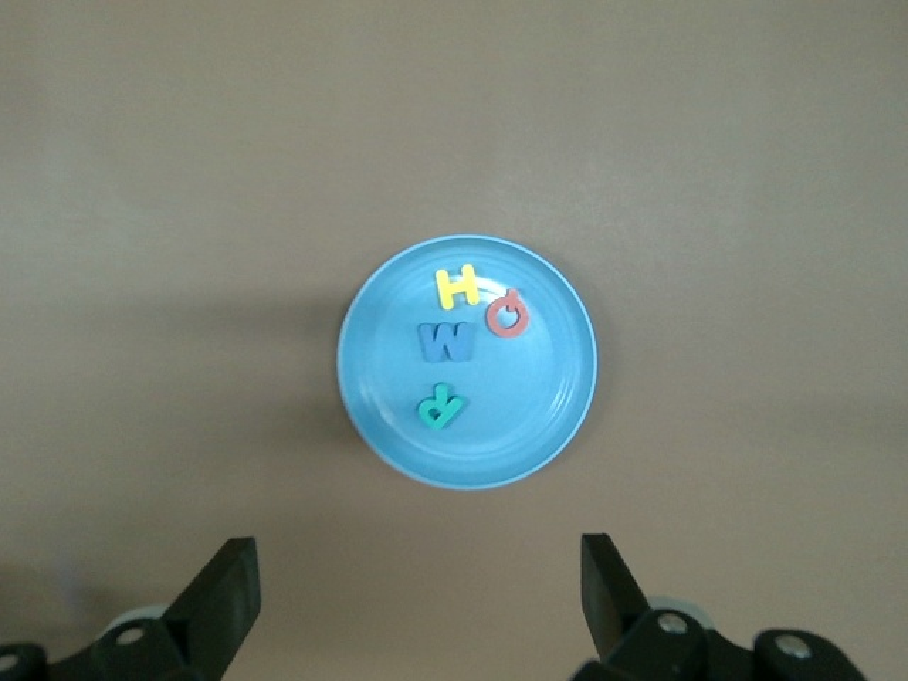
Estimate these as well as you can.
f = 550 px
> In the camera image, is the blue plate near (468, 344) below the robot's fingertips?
No.
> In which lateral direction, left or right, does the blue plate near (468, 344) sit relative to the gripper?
In the photo, the blue plate near (468, 344) is found to the right of the gripper.
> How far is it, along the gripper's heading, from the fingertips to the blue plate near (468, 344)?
To be level with the blue plate near (468, 344), the gripper must still advance 0.277 m.
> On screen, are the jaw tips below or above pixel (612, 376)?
In the camera image, the jaw tips are below pixel (612, 376).
